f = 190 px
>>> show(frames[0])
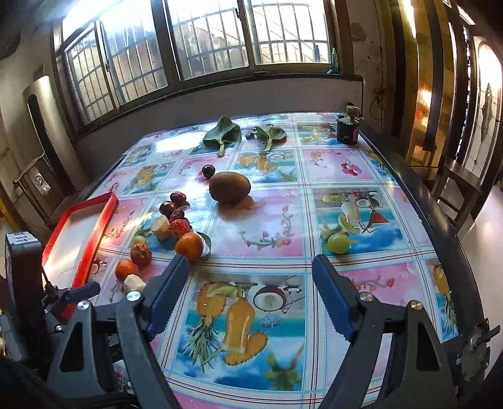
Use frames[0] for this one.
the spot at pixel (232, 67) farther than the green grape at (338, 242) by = 0.992 m
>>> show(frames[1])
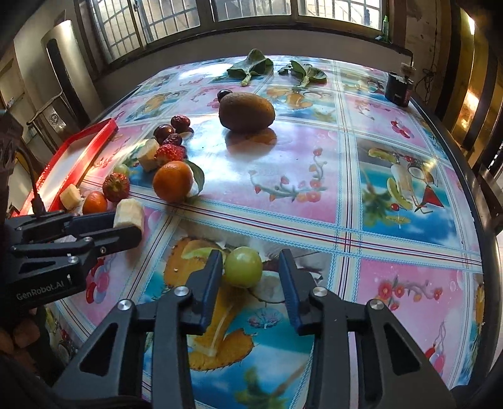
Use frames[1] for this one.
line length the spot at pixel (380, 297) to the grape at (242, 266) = 0.094 m
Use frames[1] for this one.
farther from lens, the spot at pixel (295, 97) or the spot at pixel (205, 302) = the spot at pixel (295, 97)
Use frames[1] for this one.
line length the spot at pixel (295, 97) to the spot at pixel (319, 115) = 0.066 m
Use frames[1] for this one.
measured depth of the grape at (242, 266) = 0.106 m
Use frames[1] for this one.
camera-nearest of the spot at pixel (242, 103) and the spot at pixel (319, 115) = the spot at pixel (242, 103)
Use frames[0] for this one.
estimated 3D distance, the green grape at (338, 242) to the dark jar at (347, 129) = 0.306 m
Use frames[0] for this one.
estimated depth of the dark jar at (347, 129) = 0.374 m
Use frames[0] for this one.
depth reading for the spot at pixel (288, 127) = 0.484 m
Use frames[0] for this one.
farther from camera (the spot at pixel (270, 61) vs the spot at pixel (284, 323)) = the spot at pixel (270, 61)
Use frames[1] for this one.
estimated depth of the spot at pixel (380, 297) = 0.096 m
